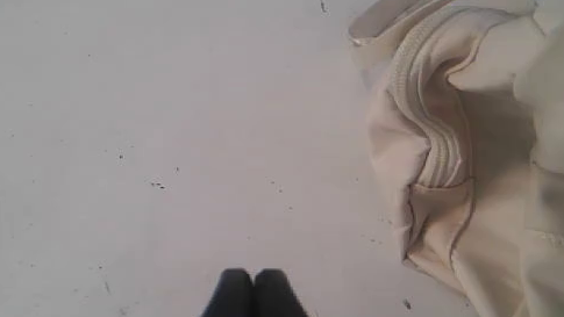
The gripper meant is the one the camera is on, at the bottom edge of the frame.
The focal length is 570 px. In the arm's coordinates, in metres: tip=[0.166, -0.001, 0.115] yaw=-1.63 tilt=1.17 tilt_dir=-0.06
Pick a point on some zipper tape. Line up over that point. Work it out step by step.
Zipper tape: at (406, 80)
Where the gripper would land: below the image
Offset right in the image ~ 0.062 m
Offset up in the image ~ 0.122 m
Image right, in the arm's axes = (cos(yaw), sin(yaw)) = (cos(-1.63), sin(-1.63)) = (-0.059, -0.998)
Image up, in the arm's axes = (-sin(yaw), cos(yaw)) = (0.998, -0.059)
Move = offset right * image right + offset up * image up = 0.062 * (-0.059, -0.998) + 0.122 * (0.998, -0.059) = (0.118, -0.069) m
Target = tip + move = (0.166, -0.001) + (0.118, -0.069) = (0.284, -0.070) m
Distance to move = sqrt(0.118**2 + (-0.069)**2) = 0.137 m
Lined up to begin with (within 0.02 m)? 0.137 >= 0.02, so no
